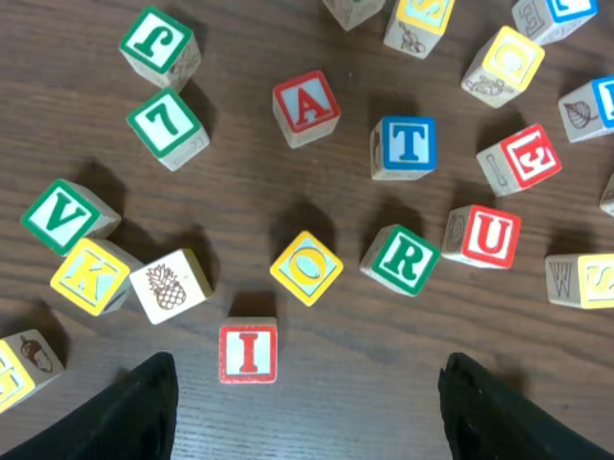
Along the approach direction, how far must the gripper still advance to reach the yellow-faced cube at [307, 267]?
a: 11.8 centimeters
b: 7.4 centimeters
c: 18.8 centimeters
d: 30.0 centimeters
a
For the blank yellow cube at [589, 276], what's the left/right correction for the gripper?
a: right 16.0 centimeters
b: left 16.0 centimeters
a
How far past the fingertips, in the pointing direction, is the blank yellow cube at [589, 276]?
a: 12.7 centimeters
b: 8.6 centimeters
a
